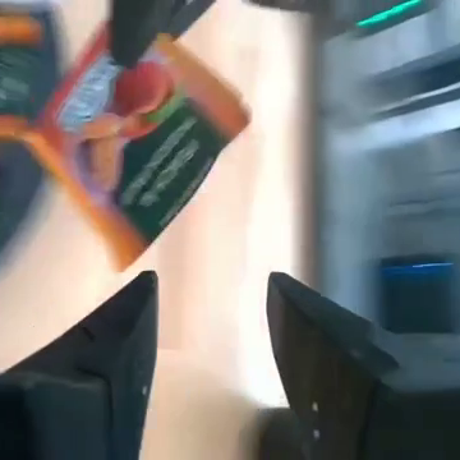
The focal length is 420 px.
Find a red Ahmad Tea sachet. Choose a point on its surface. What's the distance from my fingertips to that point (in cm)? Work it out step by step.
Where the fingertips would meet: pixel (218, 297), depth ≈ 10.9 cm
Red Ahmad Tea sachet: pixel (133, 132), depth ≈ 13.5 cm
Ahead = object depth - fingertip depth = 13.5 - 10.9 = 2.6 cm
Right of the fingertips ≈ -2.5 cm
Down from the fingertips ≈ -4.9 cm
Total distance = sqrt(ahead^2 + right^2 + down^2) = sqrt(2.6^2 + (-2.5)^2 + (-4.9)^2) = 6.1 cm
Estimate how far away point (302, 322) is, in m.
0.083
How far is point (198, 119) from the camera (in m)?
0.135
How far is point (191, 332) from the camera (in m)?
0.357
